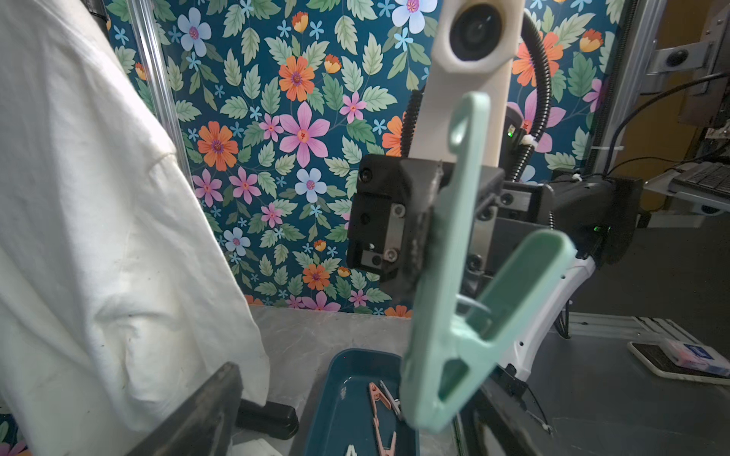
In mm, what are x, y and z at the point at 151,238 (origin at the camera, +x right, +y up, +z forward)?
(-148, -6, 189)

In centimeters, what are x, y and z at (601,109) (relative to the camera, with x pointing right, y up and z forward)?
(50.2, 22.7, 51.2)

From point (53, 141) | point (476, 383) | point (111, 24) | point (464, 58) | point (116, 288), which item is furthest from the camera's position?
point (111, 24)

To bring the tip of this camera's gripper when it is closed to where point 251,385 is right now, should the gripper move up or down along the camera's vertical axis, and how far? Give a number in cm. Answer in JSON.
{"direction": "down", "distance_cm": 8.6}

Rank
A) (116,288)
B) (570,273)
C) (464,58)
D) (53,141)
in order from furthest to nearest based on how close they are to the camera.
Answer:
(570,273) > (116,288) > (53,141) > (464,58)

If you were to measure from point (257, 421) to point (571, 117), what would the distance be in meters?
0.819

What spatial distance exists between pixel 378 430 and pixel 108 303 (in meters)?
0.451

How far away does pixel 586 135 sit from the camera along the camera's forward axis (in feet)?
1.742

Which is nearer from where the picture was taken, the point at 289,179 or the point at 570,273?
the point at 570,273

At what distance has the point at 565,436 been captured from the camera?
44.1cm

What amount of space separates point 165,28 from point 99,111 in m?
0.628

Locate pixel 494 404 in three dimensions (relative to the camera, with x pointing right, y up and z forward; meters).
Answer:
(0.037, -0.042, 0.066)

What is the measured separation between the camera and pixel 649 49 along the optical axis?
460 mm

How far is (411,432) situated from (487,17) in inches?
20.07

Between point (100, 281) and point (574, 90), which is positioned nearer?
point (100, 281)

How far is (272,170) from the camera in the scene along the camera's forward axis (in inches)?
26.01

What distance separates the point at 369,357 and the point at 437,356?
526mm

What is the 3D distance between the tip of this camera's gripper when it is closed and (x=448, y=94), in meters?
0.128

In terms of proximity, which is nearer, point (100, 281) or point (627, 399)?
point (100, 281)

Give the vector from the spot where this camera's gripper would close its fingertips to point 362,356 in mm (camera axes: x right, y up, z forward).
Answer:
(21, -201, 446)

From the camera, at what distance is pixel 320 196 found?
66.3 cm

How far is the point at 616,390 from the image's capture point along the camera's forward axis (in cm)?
51.6

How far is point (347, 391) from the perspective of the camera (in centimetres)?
52.6

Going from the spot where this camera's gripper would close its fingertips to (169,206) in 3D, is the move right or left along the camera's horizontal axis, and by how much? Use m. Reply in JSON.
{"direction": "left", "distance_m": 0.126}

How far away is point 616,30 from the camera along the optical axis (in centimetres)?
47.4

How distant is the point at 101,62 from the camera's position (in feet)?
0.484

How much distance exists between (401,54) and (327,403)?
0.661m
